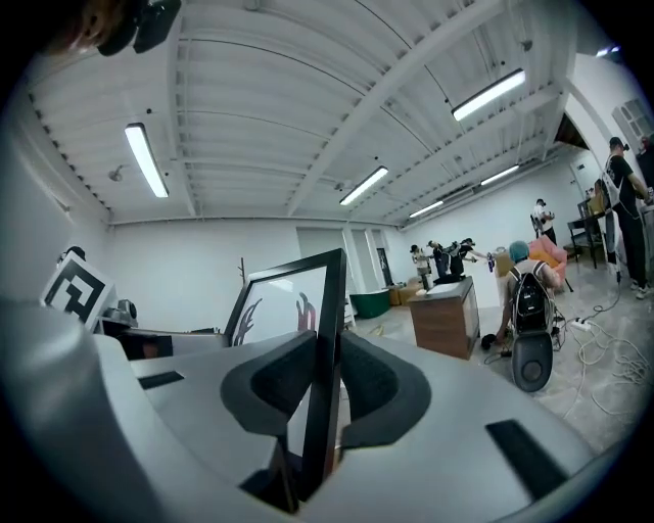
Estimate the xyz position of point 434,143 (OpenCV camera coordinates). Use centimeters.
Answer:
(181.0, -196.4, 200.1)

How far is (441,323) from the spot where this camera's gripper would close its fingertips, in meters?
1.418

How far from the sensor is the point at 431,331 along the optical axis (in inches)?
44.25

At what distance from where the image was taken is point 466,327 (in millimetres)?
905

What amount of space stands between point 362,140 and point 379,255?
373.9 centimetres

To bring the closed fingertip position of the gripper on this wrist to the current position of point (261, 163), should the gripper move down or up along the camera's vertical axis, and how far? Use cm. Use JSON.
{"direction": "up", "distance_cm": 143.4}

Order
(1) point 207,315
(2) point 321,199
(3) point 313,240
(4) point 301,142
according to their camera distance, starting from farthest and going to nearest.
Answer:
(3) point 313,240 → (2) point 321,199 → (1) point 207,315 → (4) point 301,142

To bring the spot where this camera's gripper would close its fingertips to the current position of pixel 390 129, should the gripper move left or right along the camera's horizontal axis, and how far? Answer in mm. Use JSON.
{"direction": "right", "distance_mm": 876}

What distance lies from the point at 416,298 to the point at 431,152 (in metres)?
2.755

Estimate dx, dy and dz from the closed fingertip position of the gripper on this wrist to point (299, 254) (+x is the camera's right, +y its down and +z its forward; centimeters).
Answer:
(-69.1, -10.6, 344.6)

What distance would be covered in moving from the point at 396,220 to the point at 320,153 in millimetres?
4167

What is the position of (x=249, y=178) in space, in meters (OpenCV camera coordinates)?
(-1.315, -1.298, 2.214)

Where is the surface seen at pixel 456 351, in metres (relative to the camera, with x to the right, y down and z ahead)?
(1.025, 0.771, 0.927)

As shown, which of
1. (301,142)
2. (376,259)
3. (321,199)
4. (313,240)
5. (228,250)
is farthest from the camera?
(376,259)

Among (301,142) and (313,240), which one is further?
(313,240)

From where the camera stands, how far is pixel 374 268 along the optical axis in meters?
4.931

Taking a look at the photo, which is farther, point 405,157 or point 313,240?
point 313,240

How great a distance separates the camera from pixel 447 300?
3.367 feet

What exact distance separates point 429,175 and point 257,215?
3989mm

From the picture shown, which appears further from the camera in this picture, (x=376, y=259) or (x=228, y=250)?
(x=376, y=259)

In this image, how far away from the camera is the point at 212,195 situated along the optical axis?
2289mm

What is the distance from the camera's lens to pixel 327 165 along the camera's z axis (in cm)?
208.1

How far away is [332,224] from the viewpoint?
444.3 centimetres

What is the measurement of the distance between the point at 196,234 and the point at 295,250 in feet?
6.983

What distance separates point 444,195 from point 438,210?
601mm

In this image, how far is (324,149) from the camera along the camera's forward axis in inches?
76.69

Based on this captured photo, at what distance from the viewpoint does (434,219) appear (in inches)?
186.74
